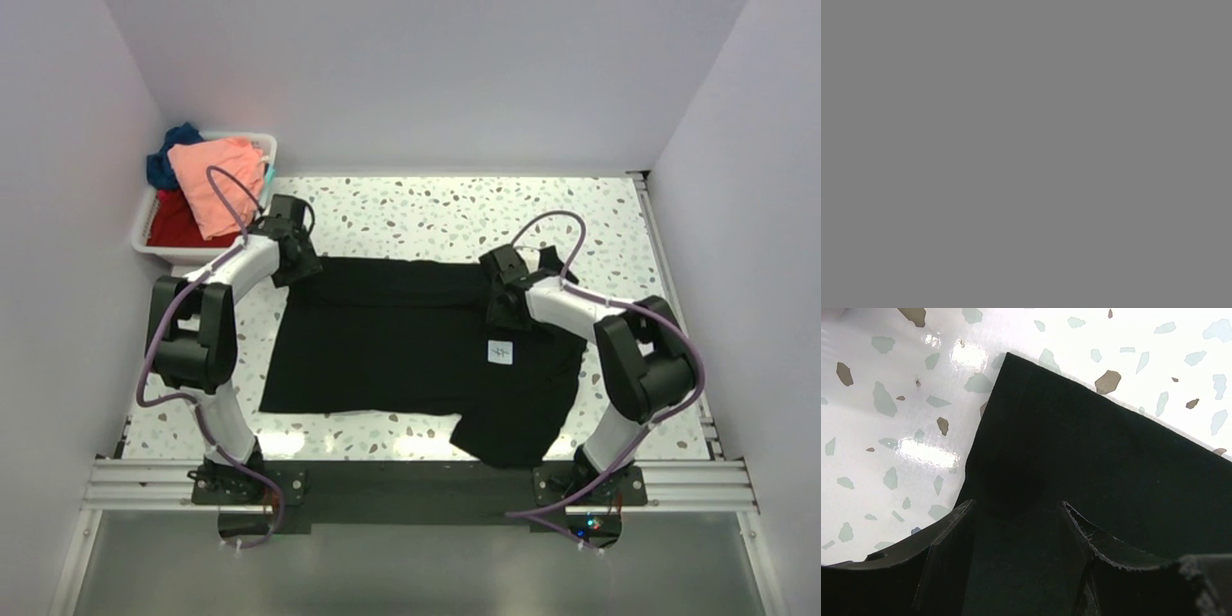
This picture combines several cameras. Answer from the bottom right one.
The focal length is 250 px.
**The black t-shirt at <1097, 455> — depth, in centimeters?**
18.4 cm from the camera.

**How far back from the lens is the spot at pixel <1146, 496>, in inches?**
7.9 in from the camera.

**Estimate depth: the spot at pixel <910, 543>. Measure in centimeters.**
I'd say 8.3 cm.

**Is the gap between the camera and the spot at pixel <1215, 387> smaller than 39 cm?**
yep

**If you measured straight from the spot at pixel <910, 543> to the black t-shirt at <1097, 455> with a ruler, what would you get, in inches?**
About 5.5 in apart.

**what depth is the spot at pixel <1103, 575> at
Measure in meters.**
Roughly 0.061 m.

